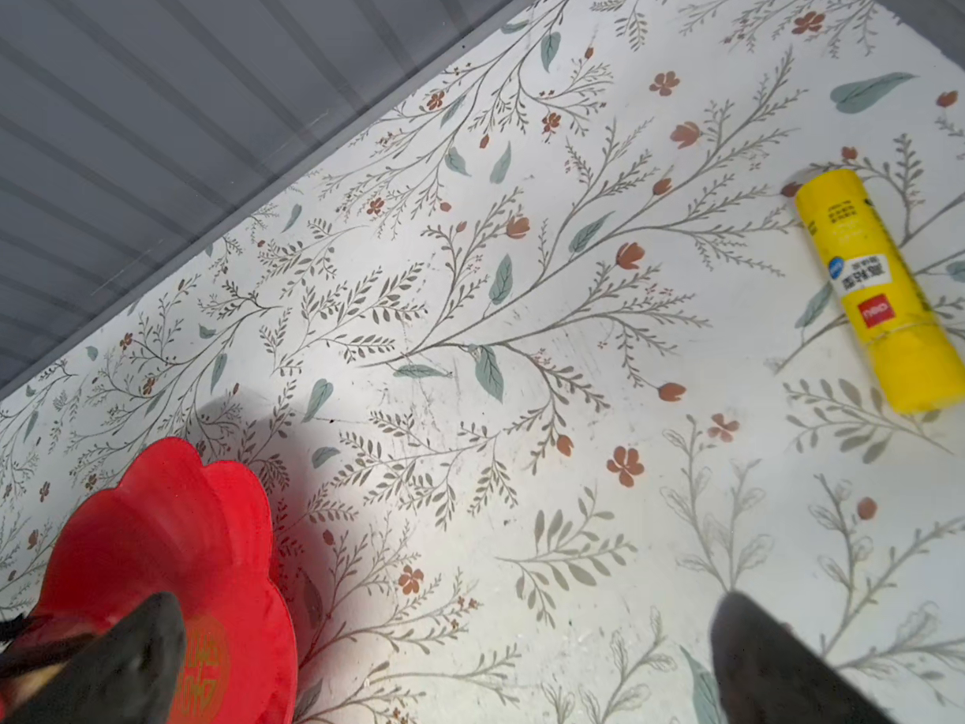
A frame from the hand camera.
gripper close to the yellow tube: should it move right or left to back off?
left
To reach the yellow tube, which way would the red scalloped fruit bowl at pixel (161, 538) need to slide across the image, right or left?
right
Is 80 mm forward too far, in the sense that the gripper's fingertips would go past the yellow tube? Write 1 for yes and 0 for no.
0
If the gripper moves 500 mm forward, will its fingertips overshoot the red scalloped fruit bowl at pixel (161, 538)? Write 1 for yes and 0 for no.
1
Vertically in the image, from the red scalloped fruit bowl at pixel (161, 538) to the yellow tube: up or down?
up
